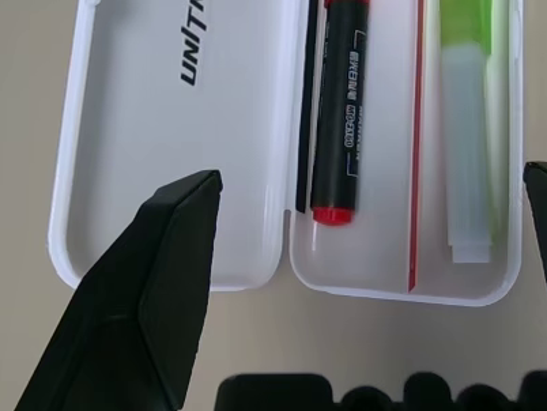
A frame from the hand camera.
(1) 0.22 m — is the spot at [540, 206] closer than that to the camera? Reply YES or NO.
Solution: YES
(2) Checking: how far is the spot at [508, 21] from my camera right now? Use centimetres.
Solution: Its depth is about 19.2 cm.
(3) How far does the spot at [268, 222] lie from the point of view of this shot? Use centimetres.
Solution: Depth: 20.7 cm.
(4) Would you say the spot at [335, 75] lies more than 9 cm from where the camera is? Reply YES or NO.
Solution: YES
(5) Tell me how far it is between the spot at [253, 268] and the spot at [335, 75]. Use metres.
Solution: Just about 0.080 m.
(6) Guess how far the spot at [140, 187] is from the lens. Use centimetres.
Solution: Estimated at 17.5 cm.
